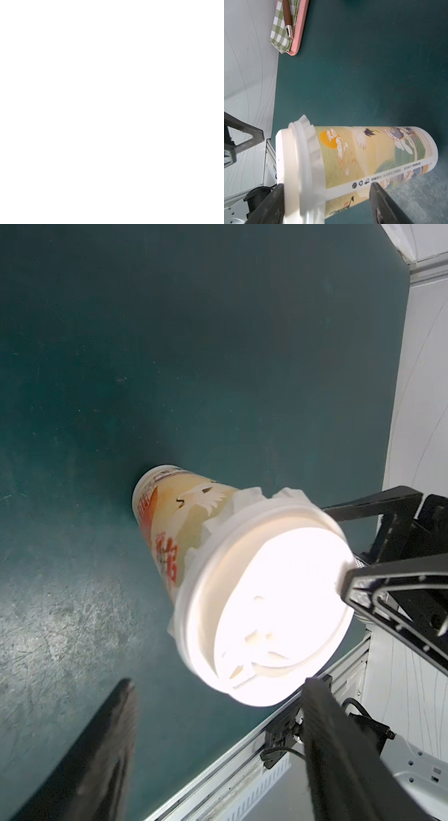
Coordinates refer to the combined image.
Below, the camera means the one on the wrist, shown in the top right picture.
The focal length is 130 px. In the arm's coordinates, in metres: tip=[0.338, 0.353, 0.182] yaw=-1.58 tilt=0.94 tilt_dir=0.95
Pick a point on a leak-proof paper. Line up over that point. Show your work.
Leak-proof paper: pixel (315, 147)
Spot straight below the gripper: (324, 192)
Error right in the image ≈ -0.002 m
Error up in the image ≈ 0.030 m
Image right, in the arm's axes = (cos(yaw), sin(yaw)) = (cos(-1.58), sin(-1.58)) = (-0.009, -1.000)
Image up, in the arm's axes = (-sin(yaw), cos(yaw)) = (1.000, -0.009)
Move = error right × image right + error up × image up = -0.002 × (-0.009, -1.000) + 0.030 × (1.000, -0.009) = (0.030, 0.002) m
Goal = tip + move = (0.338, 0.353) + (0.030, 0.002) = (0.368, 0.355) m
Length of the move = √(0.030² + 0.002²) = 0.030 m
Lined up before moving (within 0.02 m)? 0.030 ≥ 0.02, so no
